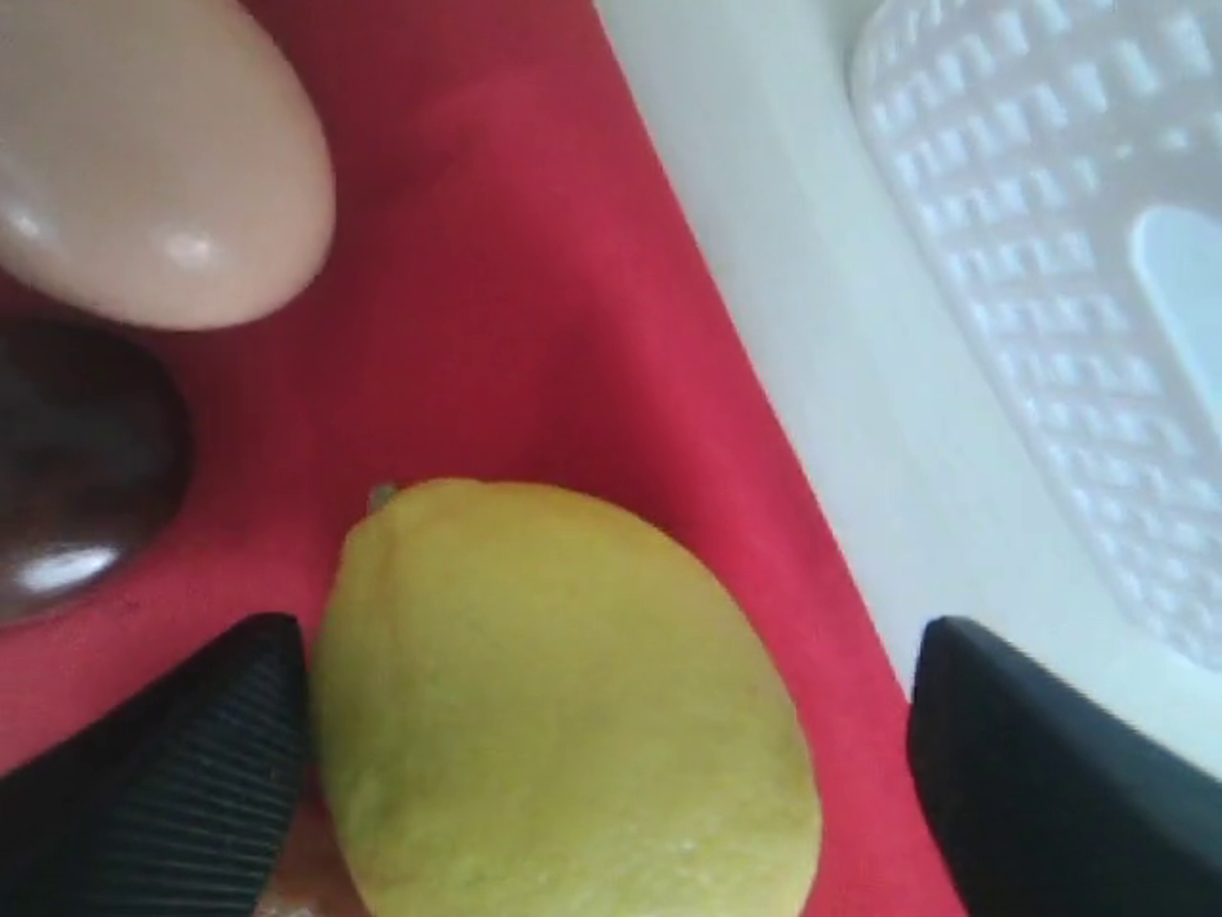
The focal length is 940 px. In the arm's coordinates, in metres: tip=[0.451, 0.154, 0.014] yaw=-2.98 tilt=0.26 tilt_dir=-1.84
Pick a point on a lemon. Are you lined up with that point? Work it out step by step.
Lemon: at (554, 707)
Where the gripper would land: (619, 684)
Gap right in the image ≈ -0.010 m
Gap up in the image ≈ 0.006 m (measured in the arm's xy plane; from this camera angle, the point appears below the landing spot)
Image right, in the arm's axes = (cos(yaw), sin(yaw)) = (cos(-2.98), sin(-2.98)) = (-0.987, -0.161)
Image up, in the arm's axes = (-sin(yaw), cos(yaw)) = (0.161, -0.987)
Move = gap right × image right + gap up × image up = -0.010 × (-0.987, -0.161) + 0.006 × (0.161, -0.987) = (0.011, -0.004) m
New position = tip + move = (0.451, 0.154) + (0.011, -0.004) = (0.462, 0.150) m
Distance to move = √(0.011² + (-0.004)²) = 0.012 m
Lined up (within 0.02 m)? 0.012 < 0.02, so yes
